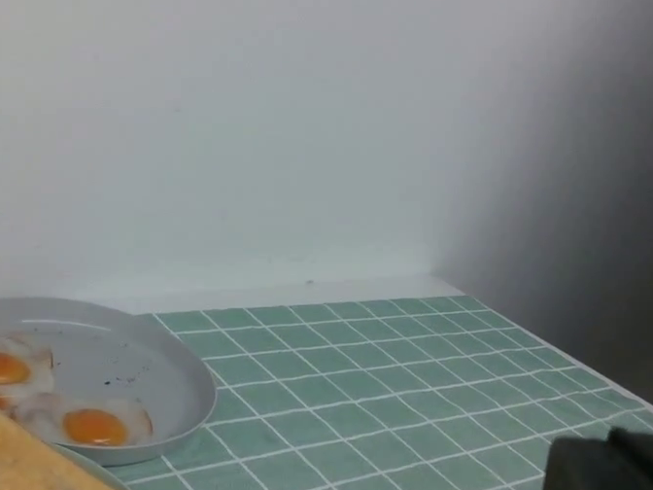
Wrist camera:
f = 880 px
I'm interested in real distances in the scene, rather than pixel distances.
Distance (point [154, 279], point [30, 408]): 20 centimetres
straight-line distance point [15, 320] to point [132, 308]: 12 centimetres
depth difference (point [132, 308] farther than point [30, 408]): 17 centimetres
